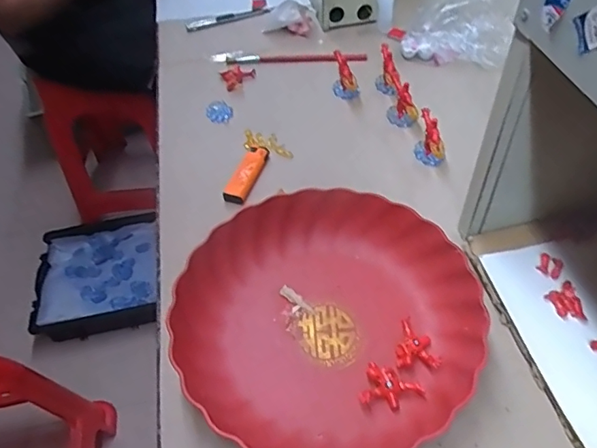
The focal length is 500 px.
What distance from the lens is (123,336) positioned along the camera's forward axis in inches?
53.49

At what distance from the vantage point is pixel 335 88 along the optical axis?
669 millimetres

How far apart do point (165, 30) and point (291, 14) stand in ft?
0.724

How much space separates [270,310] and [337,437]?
0.125 meters

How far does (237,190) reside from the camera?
21.42 inches

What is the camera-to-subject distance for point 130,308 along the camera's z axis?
1.322 metres

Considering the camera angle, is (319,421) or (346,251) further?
(346,251)

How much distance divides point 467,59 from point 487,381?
46.5 cm

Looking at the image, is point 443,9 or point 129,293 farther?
point 129,293

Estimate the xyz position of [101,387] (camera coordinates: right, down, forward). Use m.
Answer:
(-0.507, 0.419, 1.283)

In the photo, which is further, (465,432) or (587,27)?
(465,432)

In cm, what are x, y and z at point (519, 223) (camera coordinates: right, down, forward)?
(21.1, 0.0, 47.2)

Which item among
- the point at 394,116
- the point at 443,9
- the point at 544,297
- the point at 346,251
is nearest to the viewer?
the point at 544,297

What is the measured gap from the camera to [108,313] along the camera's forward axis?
1319 millimetres

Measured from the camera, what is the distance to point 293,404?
39.2 cm

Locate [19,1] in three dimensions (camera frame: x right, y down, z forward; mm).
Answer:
(-699, -557, 1274)

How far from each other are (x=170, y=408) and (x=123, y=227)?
1243mm

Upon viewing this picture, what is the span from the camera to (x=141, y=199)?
1627mm

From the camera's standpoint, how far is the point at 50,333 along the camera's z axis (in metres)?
1.347

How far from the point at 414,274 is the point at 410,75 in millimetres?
353

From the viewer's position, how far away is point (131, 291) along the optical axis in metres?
1.358

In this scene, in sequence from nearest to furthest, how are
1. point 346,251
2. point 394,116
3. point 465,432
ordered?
point 465,432
point 346,251
point 394,116

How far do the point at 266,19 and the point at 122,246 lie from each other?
3.133ft
